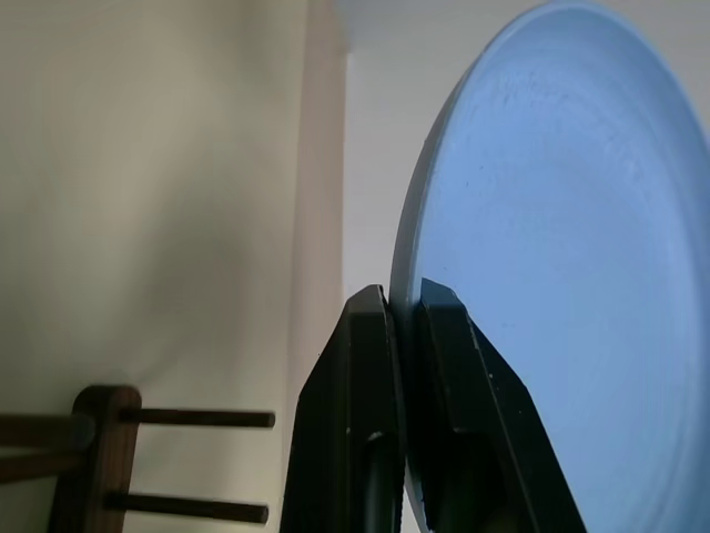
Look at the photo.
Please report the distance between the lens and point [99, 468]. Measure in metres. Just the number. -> 0.202
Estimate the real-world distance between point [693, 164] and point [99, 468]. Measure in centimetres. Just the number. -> 29.5
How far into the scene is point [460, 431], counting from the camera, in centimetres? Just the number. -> 6.0
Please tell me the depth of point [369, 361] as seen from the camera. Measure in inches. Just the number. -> 2.7
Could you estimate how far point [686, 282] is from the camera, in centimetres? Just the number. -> 18.8
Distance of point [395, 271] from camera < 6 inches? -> yes
